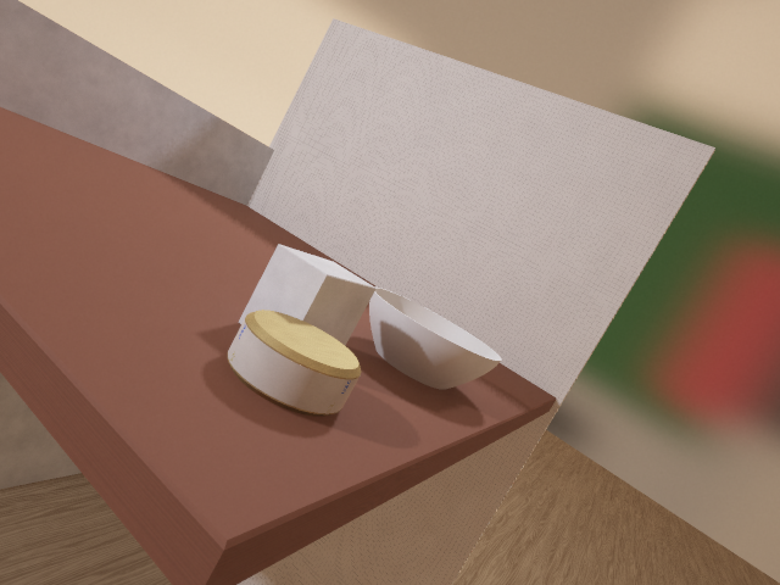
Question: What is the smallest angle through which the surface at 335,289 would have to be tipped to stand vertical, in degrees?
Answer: 0

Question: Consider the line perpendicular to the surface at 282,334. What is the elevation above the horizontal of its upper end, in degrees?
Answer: 90

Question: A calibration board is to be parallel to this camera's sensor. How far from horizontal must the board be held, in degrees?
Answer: 84

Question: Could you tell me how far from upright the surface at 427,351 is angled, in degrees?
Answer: 28

